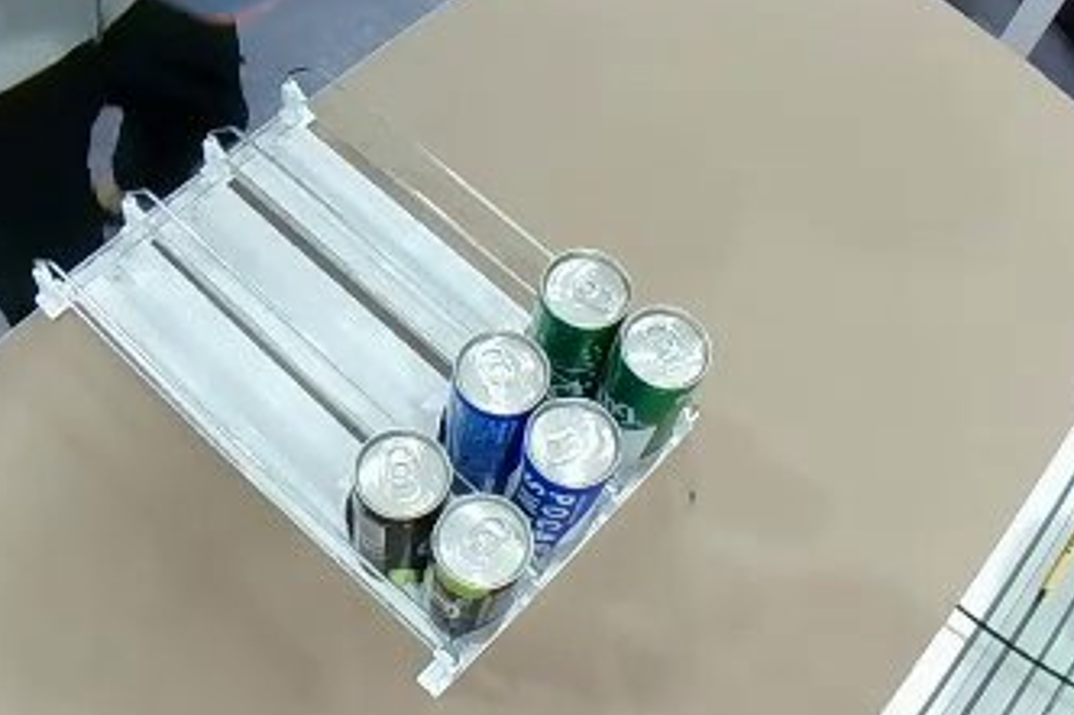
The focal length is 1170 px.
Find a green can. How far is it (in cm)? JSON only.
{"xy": [580, 305], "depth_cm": 63.7}
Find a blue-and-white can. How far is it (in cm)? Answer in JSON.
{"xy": [574, 441], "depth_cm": 60.2}
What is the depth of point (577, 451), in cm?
60.1
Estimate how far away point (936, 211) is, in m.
0.88
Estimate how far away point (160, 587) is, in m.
0.69
